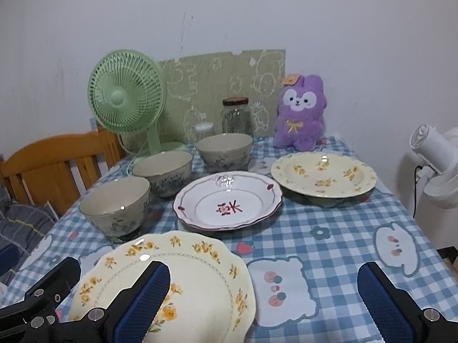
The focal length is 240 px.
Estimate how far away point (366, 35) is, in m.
0.56
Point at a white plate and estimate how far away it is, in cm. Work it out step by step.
Location: (234, 199)
Edge pixels: (173, 209), (281, 193)
Span in the image = √((281 - 173)² + (209 - 193)²) = 109 px
Real span ≈ 17.1 cm
Depth = focal length · real span / span in the image = 240 · 17.1 / 109 = 37.7 cm
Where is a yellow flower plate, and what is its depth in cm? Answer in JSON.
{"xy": [309, 173], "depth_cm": 49.3}
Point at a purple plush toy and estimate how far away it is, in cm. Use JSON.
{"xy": [298, 126], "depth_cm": 59.4}
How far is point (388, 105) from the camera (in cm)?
67.2
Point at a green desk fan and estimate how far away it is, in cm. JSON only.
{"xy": [126, 93], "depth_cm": 42.6}
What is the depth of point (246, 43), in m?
0.58
